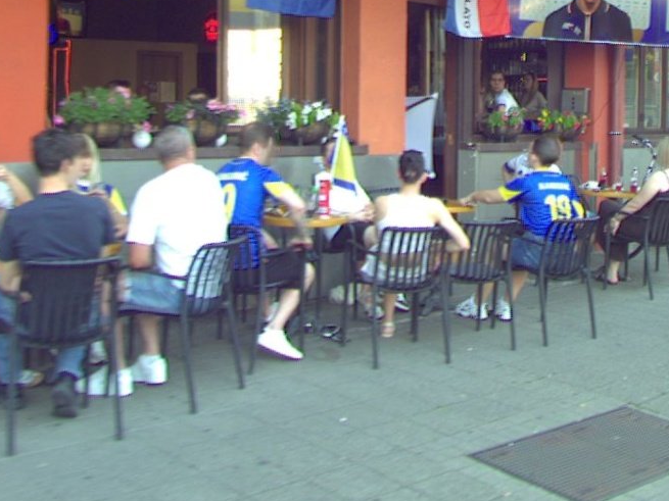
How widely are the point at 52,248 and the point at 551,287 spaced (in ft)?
13.0

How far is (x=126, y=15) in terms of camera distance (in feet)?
51.3

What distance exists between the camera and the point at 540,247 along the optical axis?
265 inches

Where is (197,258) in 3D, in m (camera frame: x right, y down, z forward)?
(-0.67, 0.03, 5.05)

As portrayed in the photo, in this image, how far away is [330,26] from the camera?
825 cm

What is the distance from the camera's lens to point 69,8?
48.1 feet

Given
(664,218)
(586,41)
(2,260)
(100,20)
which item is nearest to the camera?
(2,260)

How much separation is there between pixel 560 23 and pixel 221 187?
5.56 metres

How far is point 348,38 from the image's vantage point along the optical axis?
8214 mm

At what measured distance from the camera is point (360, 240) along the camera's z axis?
20.1 feet

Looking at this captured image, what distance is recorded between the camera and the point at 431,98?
30.8 ft

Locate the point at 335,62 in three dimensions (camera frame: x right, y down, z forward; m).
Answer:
(0.01, -1.50, 8.30)

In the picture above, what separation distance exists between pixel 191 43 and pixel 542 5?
7012mm

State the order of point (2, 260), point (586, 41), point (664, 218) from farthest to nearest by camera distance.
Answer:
point (586, 41)
point (664, 218)
point (2, 260)

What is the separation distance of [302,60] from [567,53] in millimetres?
3633

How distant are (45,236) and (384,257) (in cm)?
235

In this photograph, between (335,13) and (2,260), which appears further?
(335,13)

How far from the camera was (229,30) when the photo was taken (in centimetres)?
768

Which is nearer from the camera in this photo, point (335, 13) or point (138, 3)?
point (335, 13)

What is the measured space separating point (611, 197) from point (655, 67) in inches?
182

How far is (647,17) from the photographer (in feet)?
31.8

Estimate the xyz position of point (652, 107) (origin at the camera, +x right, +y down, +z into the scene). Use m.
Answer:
(3.79, -1.63, 11.89)

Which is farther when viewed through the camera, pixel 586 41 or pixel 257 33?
pixel 586 41
